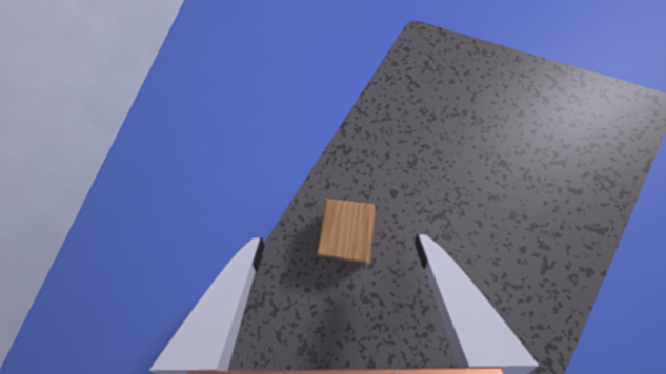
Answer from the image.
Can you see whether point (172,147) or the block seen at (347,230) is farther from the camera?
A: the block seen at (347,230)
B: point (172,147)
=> B: point (172,147)
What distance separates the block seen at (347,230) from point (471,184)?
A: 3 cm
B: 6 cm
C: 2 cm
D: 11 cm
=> D: 11 cm
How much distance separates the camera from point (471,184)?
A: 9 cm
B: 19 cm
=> B: 19 cm
